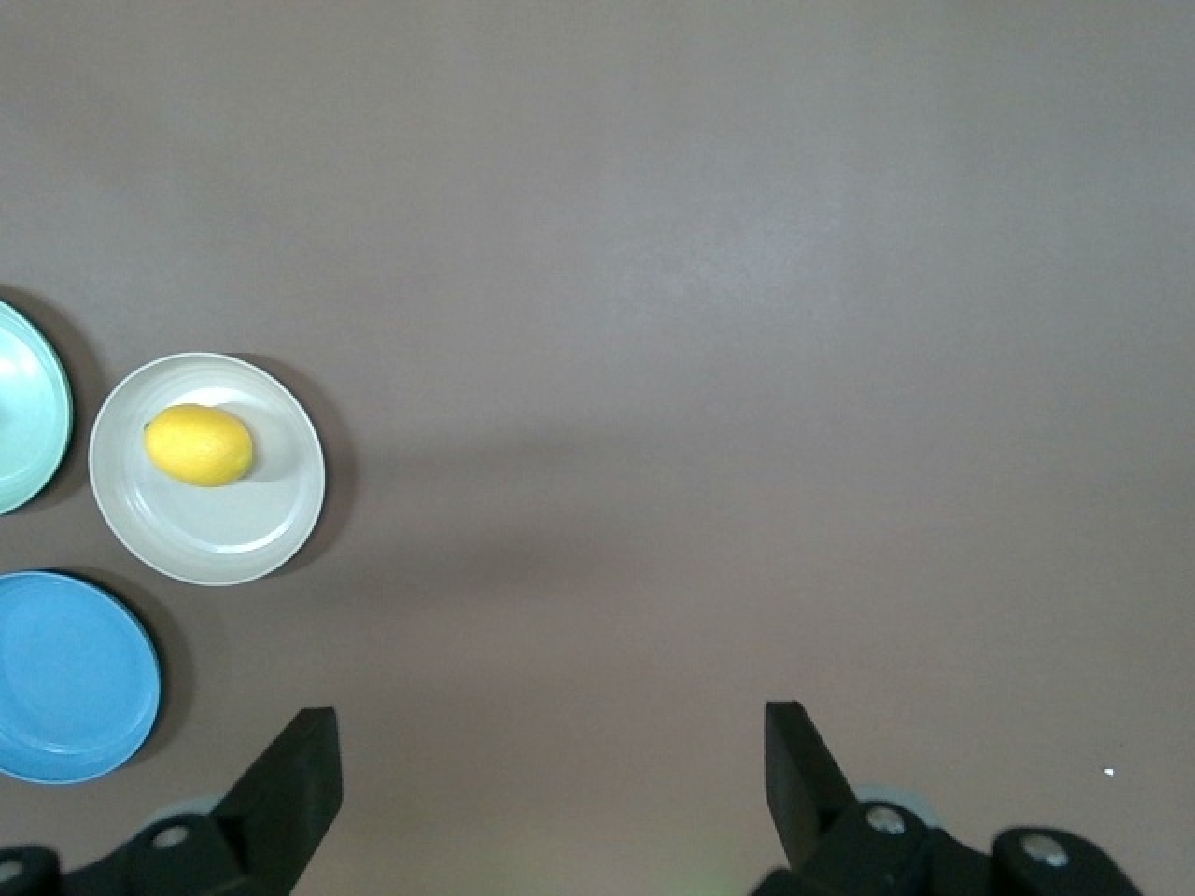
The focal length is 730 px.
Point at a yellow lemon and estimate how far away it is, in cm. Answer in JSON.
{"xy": [196, 445], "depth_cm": 54.7}
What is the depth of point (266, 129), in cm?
57.7
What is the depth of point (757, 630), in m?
0.630
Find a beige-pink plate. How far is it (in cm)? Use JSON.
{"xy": [224, 531], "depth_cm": 61.4}
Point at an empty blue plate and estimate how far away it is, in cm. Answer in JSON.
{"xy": [66, 672], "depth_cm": 64.0}
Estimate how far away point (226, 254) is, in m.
0.592
